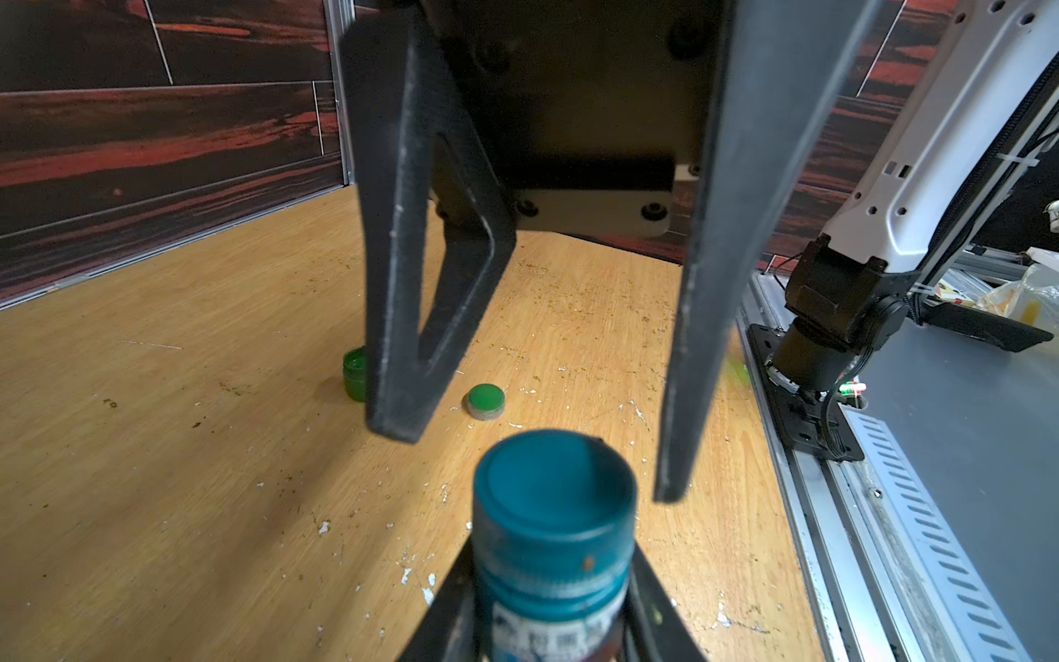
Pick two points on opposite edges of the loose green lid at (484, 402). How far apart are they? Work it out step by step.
Real span ≈ 3.7 cm
Edge pixels: (462, 402), (505, 402)
Span in the image = 505 − 462 = 43 px
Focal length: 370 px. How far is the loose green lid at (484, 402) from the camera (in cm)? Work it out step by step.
Distance from the camera = focal length × real span / span in the image = 370 × 3.7 / 43 = 31.8 cm
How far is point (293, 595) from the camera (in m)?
0.206
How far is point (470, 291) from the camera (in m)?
0.112
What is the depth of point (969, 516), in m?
0.321
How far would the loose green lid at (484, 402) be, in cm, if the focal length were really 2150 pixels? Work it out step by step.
Distance from the camera = focal length × real span / span in the image = 2150 × 3.7 / 43 = 185.0 cm
